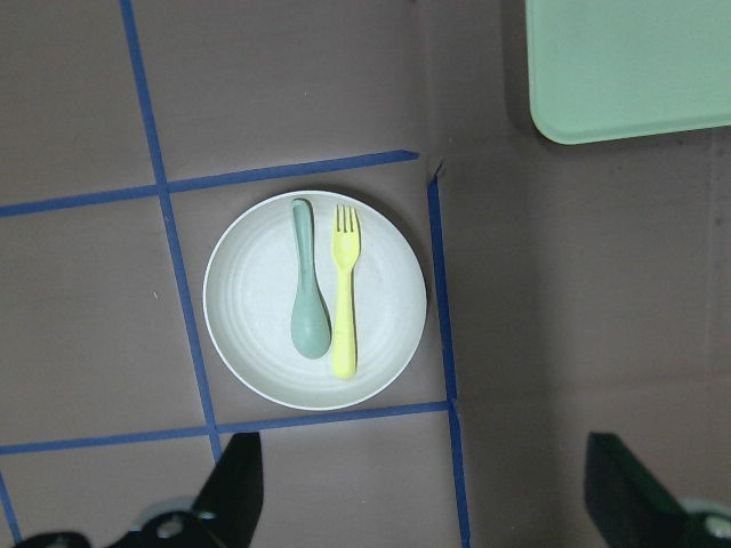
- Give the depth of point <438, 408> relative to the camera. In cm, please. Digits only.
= 52.8
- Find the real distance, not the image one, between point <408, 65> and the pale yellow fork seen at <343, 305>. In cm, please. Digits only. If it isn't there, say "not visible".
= 22.2
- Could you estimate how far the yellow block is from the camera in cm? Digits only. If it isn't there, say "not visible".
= not visible
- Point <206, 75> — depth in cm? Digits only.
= 47.2
